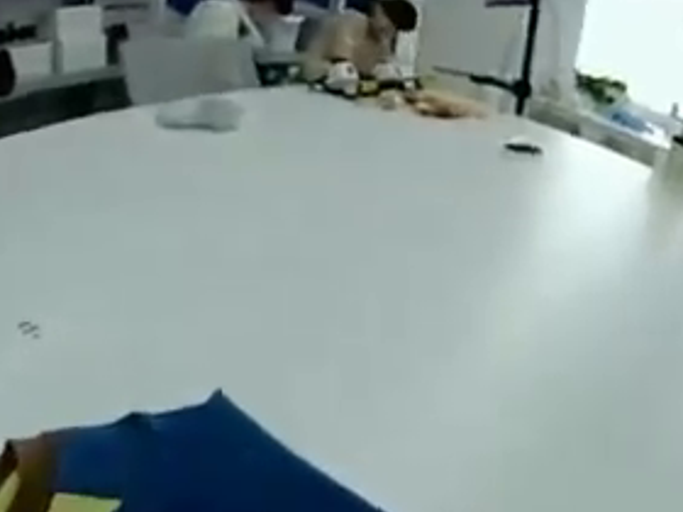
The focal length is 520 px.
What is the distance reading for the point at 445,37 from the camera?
4.80 metres

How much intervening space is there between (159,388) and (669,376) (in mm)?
391

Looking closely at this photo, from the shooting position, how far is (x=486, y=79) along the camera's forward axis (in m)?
1.77

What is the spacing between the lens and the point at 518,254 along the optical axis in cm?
52.0

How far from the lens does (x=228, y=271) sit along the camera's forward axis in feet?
1.30

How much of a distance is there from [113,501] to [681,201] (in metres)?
1.35

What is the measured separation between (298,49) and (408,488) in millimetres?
3218

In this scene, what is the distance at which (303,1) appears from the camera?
11.052 ft

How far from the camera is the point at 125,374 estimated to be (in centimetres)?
27.2

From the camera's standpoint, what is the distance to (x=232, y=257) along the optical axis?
41.9cm

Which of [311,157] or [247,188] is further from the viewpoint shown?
[311,157]

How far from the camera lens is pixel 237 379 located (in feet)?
0.93

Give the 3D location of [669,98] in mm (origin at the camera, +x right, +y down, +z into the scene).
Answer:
(3341, -1759, 4363)

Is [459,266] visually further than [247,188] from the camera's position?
No

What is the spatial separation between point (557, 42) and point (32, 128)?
16.100 feet

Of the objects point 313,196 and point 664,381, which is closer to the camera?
point 664,381

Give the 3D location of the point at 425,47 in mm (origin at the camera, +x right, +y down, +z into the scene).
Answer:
(878, -2119, 4905)
